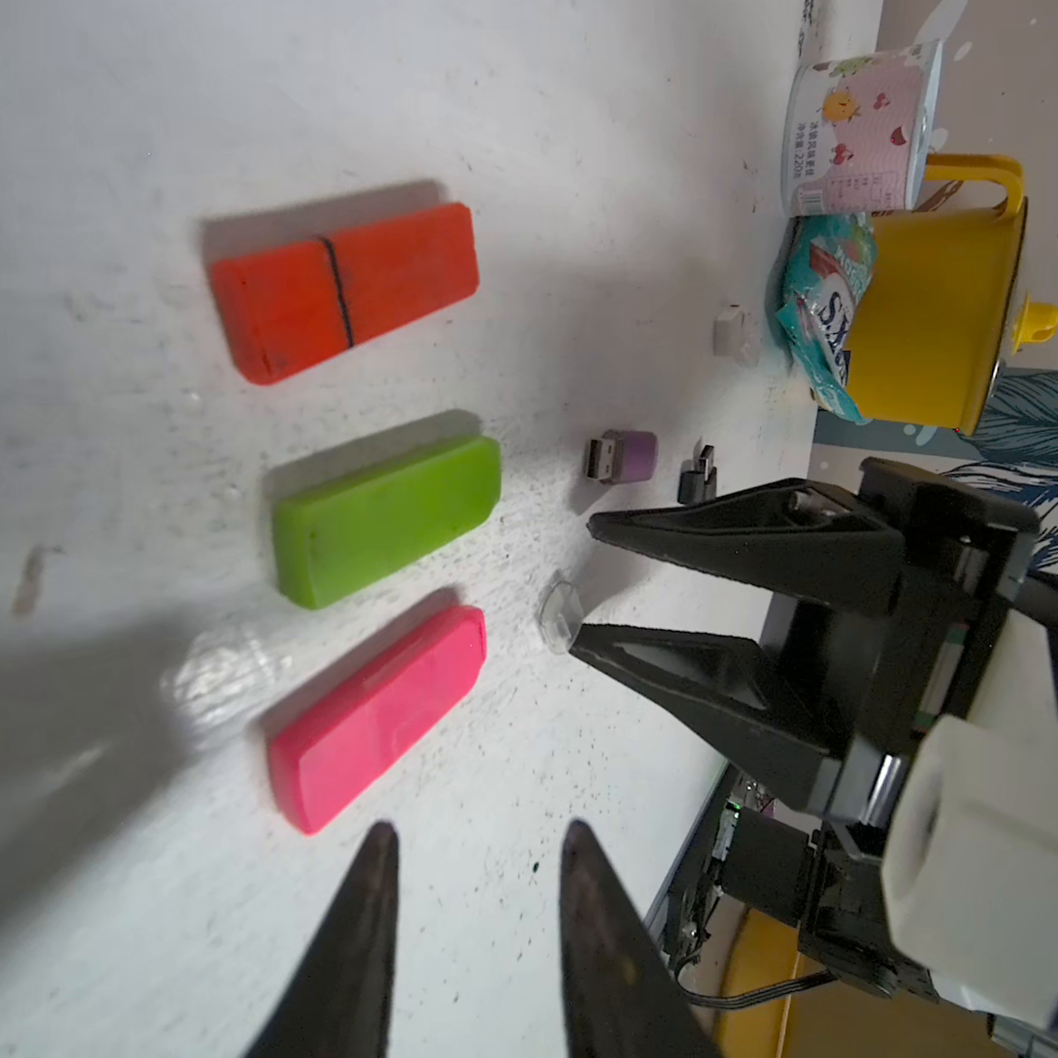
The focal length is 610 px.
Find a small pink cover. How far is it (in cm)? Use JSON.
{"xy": [339, 747], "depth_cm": 11.3}
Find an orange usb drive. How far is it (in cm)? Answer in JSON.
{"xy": [309, 298], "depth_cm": 9.1}
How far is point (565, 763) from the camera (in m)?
0.224
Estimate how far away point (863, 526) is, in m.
0.166
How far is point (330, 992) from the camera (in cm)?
6.4
